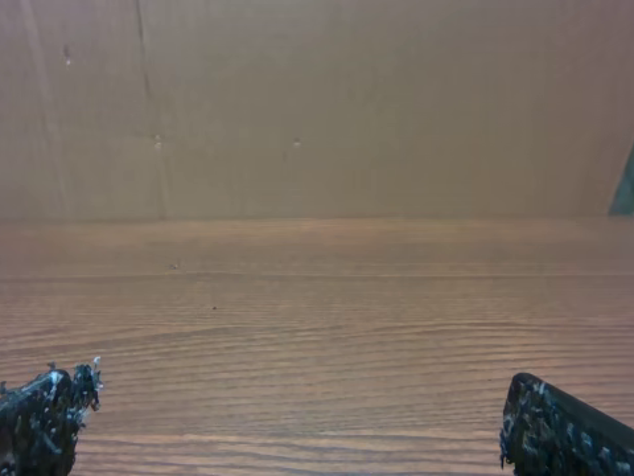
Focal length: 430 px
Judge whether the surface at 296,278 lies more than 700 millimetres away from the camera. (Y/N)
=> N
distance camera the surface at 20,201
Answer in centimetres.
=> That's 60.7 centimetres.
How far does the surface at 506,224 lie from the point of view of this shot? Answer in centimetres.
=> Estimated at 63.4 centimetres.
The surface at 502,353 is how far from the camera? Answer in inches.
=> I'd say 15.0 inches.
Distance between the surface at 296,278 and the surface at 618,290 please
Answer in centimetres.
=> Looks like 35.4 centimetres.
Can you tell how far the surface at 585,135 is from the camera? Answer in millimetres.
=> It's about 613 millimetres away.
